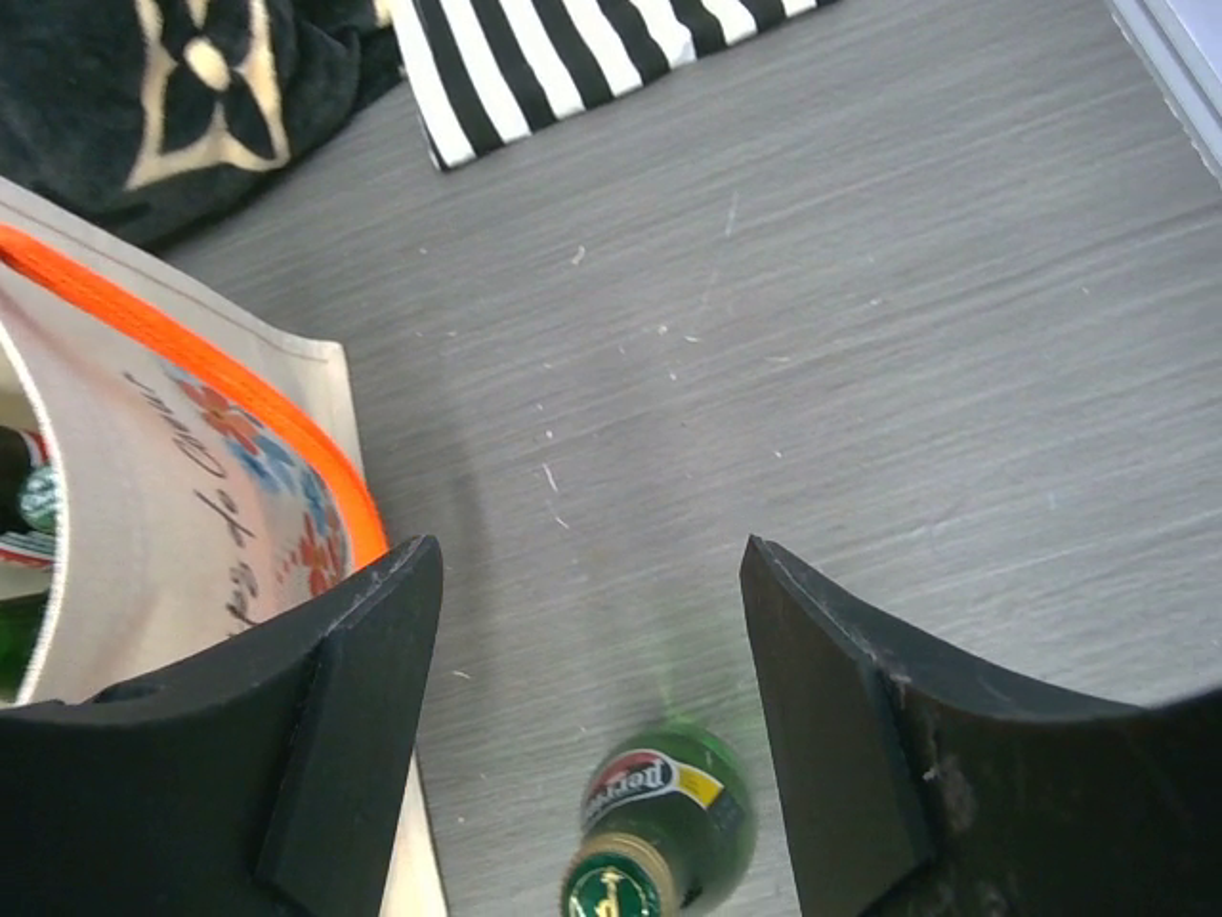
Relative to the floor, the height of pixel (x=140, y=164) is 3.6 inches.
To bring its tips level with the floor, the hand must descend 9.4 inches.
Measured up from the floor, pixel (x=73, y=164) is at 4.4 inches.
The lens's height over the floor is 15.2 inches.
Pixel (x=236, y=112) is 2.6 inches above the floor.
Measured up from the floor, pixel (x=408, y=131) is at 0.0 inches.
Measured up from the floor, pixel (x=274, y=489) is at 6.4 inches.
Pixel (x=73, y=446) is 9.4 inches above the floor.
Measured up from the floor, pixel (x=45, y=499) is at 6.6 inches.
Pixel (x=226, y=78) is 3.3 inches above the floor.
